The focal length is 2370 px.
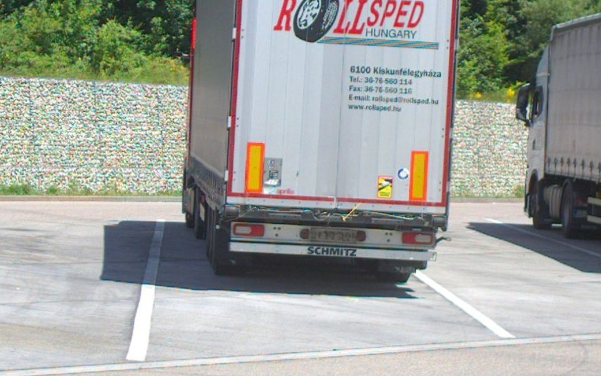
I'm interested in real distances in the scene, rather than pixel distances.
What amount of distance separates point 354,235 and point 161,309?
153 inches

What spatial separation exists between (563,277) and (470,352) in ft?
37.7

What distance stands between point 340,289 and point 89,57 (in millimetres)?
30335

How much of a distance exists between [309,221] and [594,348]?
23.8ft

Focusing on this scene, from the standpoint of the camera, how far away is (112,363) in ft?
61.5

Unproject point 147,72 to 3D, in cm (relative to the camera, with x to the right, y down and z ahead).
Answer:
(-371, -279, 5737)

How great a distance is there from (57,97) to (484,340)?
32.1 m

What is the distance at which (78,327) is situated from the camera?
21.6m

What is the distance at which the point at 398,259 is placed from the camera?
95.8 feet

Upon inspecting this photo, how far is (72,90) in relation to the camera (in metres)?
53.6

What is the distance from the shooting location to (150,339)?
20.7 m

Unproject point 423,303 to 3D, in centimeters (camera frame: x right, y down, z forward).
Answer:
(136, 127, 2638)

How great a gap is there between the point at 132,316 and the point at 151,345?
264cm

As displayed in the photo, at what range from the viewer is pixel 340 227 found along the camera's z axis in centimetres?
2699

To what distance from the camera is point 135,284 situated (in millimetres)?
26958

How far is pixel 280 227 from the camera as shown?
88.4 ft

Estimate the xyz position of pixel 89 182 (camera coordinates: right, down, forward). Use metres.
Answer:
(-4.78, -0.12, 53.45)

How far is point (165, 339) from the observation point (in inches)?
819
